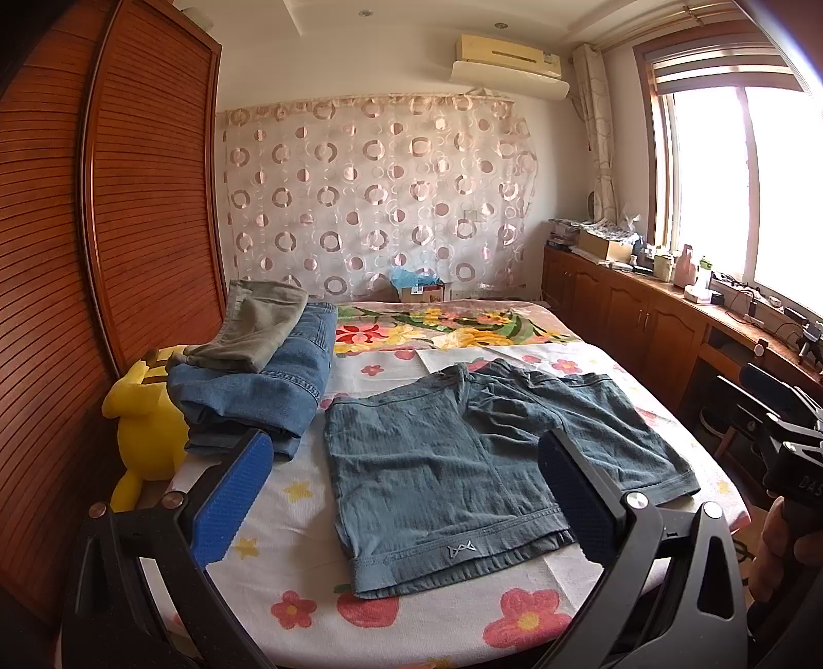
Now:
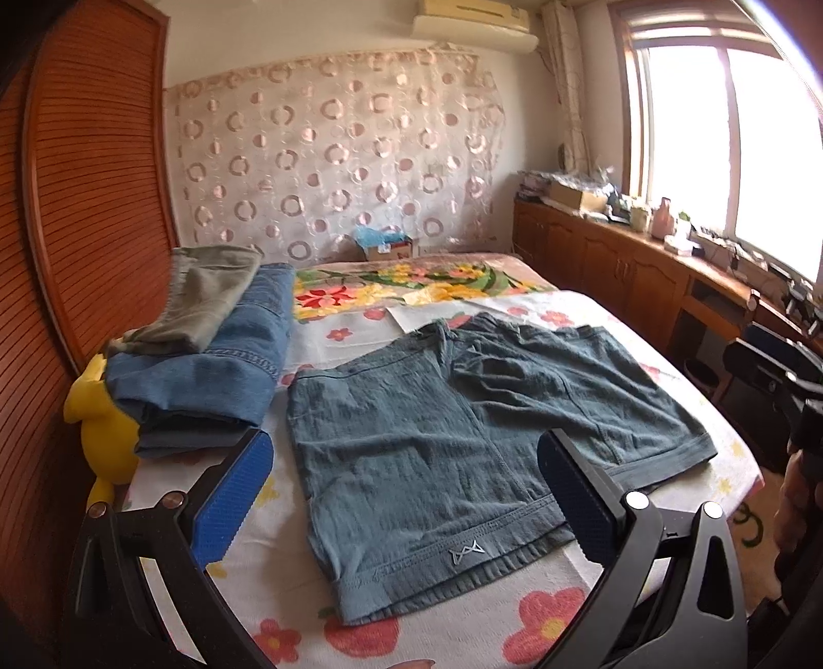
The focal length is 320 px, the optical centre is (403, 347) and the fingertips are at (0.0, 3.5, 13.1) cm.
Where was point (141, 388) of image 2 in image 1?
[204, 395]
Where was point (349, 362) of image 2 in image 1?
[380, 393]
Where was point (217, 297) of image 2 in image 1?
[272, 328]
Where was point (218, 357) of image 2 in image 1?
[272, 378]
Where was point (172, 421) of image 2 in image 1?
[223, 426]
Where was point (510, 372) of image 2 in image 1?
[516, 411]
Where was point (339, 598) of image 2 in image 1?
[354, 573]
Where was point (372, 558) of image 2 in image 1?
[385, 546]
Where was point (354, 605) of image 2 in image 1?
[366, 579]
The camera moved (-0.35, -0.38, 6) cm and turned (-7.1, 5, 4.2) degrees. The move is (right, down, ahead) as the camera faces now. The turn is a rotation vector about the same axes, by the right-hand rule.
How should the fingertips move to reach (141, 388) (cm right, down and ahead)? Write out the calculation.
In image 1: (204, 395)
Lens distortion: too large to triangulate
Depth ≈ 18.4 cm
Right of the camera ≈ -20.3 cm
Down from the camera ≈ 3.2 cm
From the fingertips = (right, down, depth) - fingertips = (-20.3, 3.2, 18.4) - (0.0, 3.5, 13.1) = (-20.3, -0.3, 5.3) cm
Between the fingers? no
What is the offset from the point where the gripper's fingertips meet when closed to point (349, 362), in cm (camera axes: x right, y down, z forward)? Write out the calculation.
In image 1: (380, 393)
Lens distortion: small
Without the rotation = (380, 393) rotated by (7.1, -5, -4.2) degrees = (354, 356)
Shift in y = 356 - 362 = -6 px, too small to triangulate
Depth ≈ 35.9 cm
Right of the camera = (x - centre x) · depth / focal length = (349 - 403) · 35.9 / 320 = -6.1 cm
Down from the camera = (y - centre y) · depth / focal length = (362 - 347) · 35.9 / 320 = 1.7 cm
From the fingertips = (right, down, depth) - fingertips = (-6.1, 1.7, 35.9) - (0.0, 3.5, 13.1) = (-6.1, -1.8, 22.8) cm
Between the fingers? no
